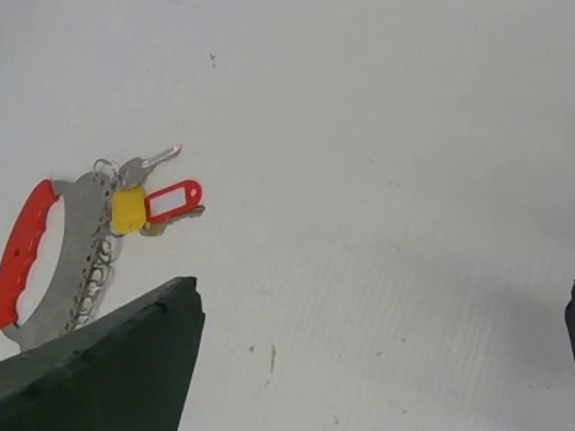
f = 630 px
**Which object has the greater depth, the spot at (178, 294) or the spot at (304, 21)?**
Probably the spot at (304, 21).

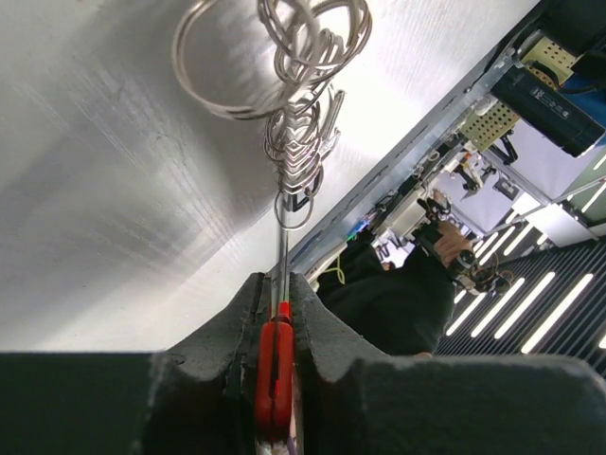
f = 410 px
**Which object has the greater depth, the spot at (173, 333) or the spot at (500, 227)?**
Probably the spot at (500, 227).

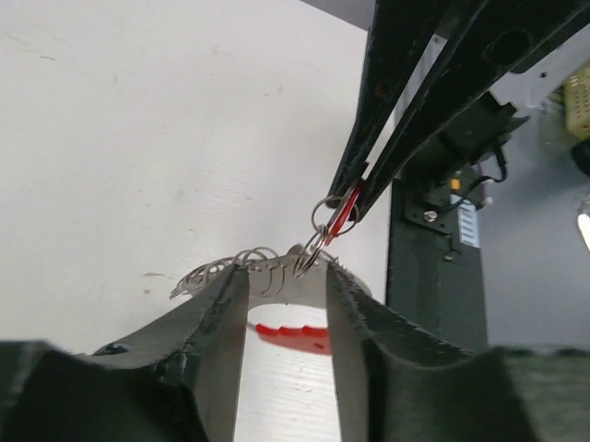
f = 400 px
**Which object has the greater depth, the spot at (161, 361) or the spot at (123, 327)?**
Probably the spot at (123, 327).

